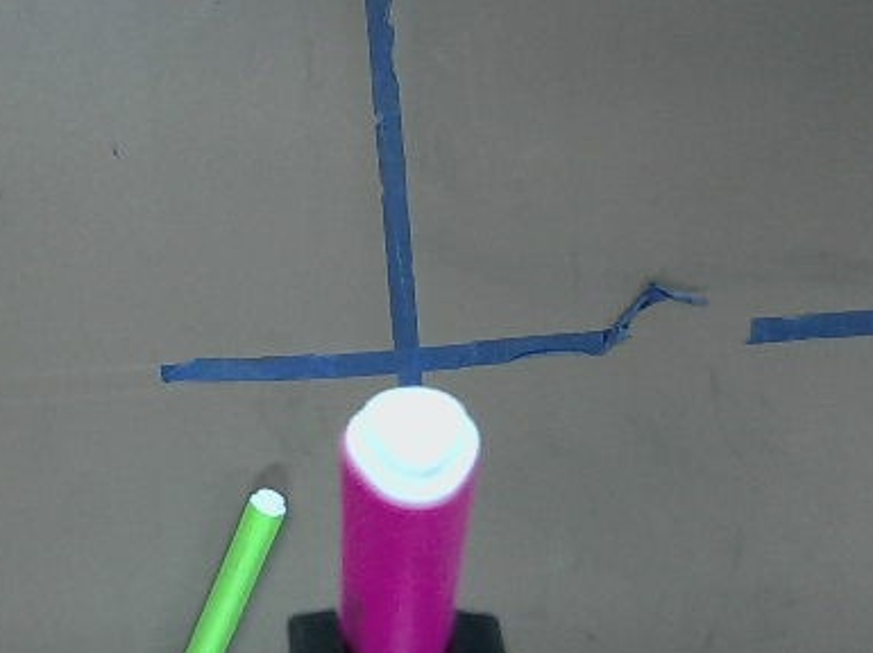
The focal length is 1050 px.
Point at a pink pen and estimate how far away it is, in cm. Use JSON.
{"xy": [409, 452], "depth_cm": 12.1}
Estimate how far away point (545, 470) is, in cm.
42.9
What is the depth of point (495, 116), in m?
0.41
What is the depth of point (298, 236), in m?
0.42
